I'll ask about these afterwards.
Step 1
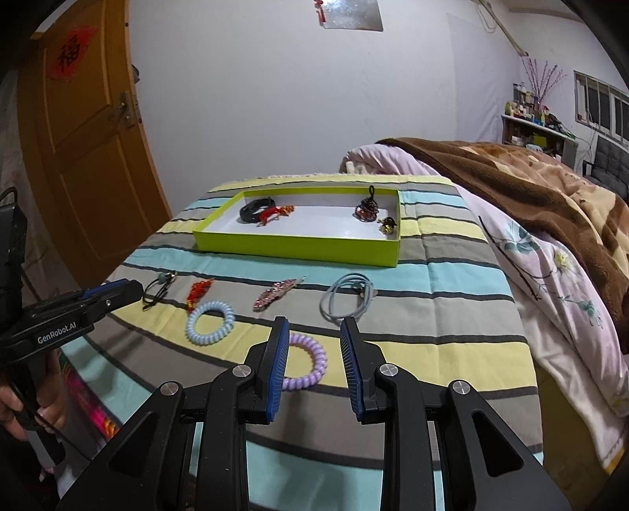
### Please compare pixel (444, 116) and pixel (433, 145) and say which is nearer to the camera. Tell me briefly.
Of pixel (444, 116) and pixel (433, 145), nearest the camera position is pixel (433, 145).

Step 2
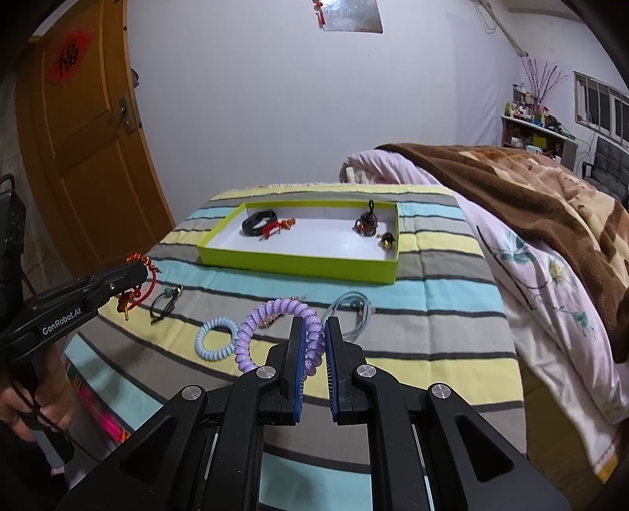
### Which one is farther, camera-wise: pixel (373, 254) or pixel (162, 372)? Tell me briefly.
Of pixel (373, 254) and pixel (162, 372), the more remote from the camera is pixel (373, 254).

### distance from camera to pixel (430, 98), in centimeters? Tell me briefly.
From where the picture was taken, pixel (430, 98) is about 122.4 cm away.

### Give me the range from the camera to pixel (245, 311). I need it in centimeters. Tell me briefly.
From the viewpoint of this photo, pixel (245, 311) is 26.0 cm away.

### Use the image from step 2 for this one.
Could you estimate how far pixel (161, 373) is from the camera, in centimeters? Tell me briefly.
Pixel (161, 373) lies at roughly 19.8 cm from the camera.

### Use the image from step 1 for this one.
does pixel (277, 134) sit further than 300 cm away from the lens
No.

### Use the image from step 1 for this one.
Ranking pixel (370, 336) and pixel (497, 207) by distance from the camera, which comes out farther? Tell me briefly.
Comparing how far pixel (370, 336) and pixel (497, 207) are from the camera, the farther is pixel (497, 207).

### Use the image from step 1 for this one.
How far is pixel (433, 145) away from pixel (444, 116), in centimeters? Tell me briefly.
Pixel (433, 145) and pixel (444, 116) are 113.1 cm apart.

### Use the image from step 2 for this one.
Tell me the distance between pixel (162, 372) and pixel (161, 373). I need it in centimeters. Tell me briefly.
distance from pixel (162, 372) to pixel (161, 373) is roughly 0.2 cm

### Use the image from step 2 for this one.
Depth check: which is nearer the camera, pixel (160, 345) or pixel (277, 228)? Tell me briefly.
Of pixel (160, 345) and pixel (277, 228), nearest the camera position is pixel (160, 345).

